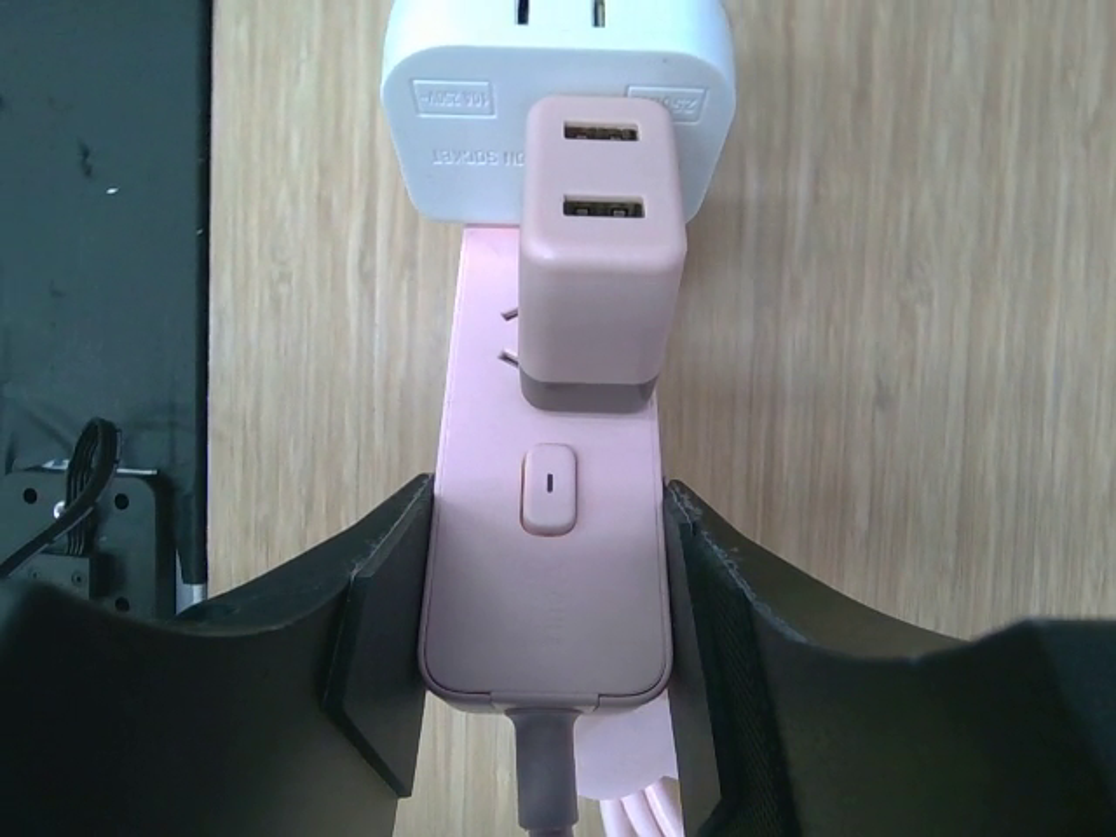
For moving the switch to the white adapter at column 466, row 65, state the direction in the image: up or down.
up
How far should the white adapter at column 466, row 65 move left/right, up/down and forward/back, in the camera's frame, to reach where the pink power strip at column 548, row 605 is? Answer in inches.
right 0.5 / down 3.6 / forward 0.2
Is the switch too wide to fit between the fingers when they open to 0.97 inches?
No
